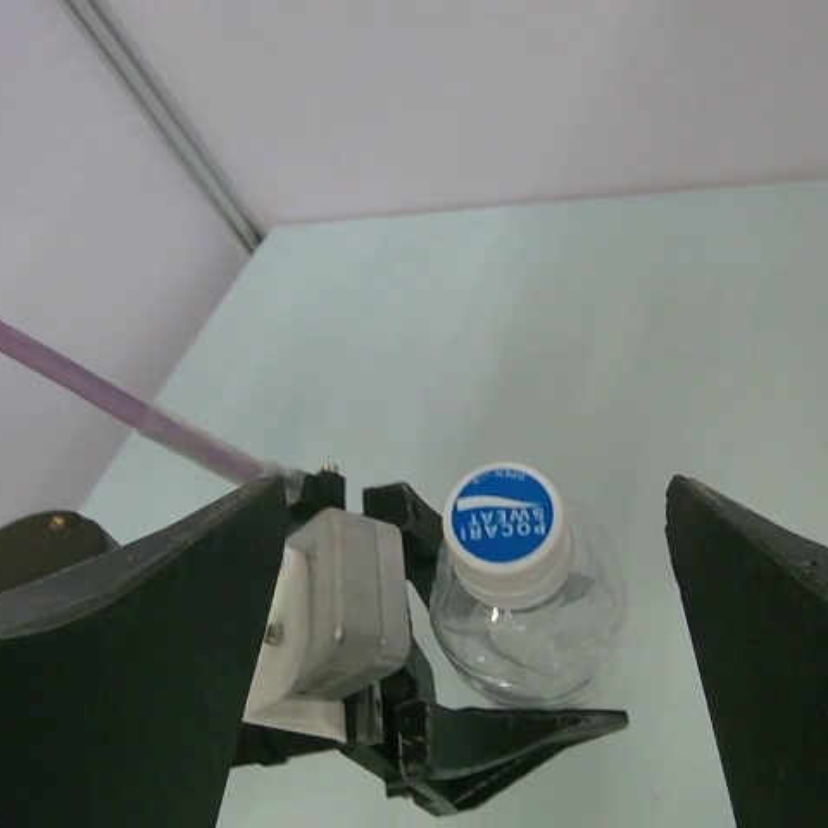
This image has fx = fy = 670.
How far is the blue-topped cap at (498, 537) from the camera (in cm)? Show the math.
Physical size: about 3.0 cm
Opposite edges: (450, 550), (563, 521)
Apparent size = sqrt((563 - 450)^2 + (550 - 521)^2) = 117 px
Distance = focal length * physical size / apparent size = 670 * 3.0 / 117 = 17.2 cm
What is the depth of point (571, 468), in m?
0.539
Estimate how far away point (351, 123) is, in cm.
80.4
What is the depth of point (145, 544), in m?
0.102
